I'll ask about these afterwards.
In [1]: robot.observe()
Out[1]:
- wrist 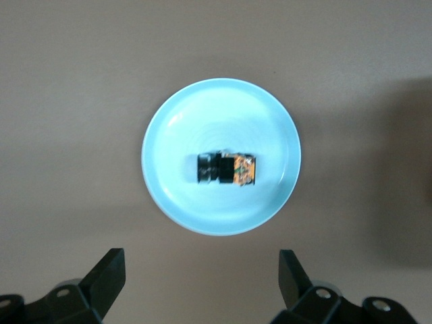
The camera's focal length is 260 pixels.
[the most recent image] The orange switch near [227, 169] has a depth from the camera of 296 mm.
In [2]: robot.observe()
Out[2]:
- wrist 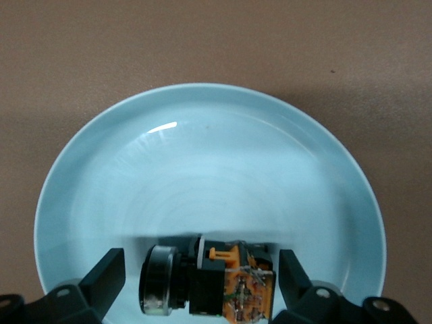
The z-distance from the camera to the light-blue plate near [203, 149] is 142 mm.
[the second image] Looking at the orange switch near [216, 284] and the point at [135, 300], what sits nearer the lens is the orange switch near [216, 284].
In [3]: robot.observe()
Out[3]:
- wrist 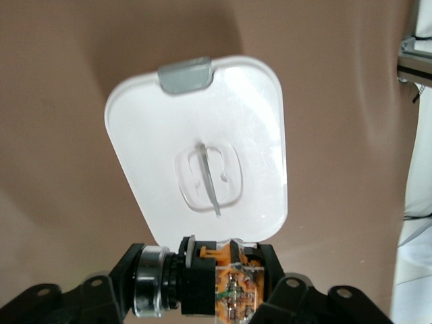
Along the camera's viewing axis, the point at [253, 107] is 346 mm out.
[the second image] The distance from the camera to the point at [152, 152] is 145 mm.
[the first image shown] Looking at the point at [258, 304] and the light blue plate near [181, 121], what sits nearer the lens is the light blue plate near [181, 121].
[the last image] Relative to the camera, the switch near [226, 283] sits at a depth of 124 mm.
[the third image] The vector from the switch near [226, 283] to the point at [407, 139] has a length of 649 mm.
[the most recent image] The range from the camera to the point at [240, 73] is 319 mm.
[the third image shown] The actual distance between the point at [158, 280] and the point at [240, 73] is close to 262 mm.
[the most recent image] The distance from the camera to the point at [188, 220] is 437 mm.
